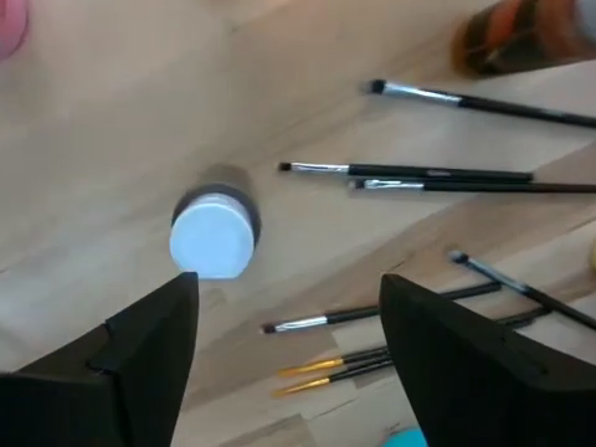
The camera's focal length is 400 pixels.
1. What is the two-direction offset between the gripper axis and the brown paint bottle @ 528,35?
0.096m right, 0.072m up
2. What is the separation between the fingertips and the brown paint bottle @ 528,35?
0.140m
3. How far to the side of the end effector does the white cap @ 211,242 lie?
0.022m left
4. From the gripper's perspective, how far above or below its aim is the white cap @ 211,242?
0.008m up
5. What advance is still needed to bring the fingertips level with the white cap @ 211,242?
0.019m
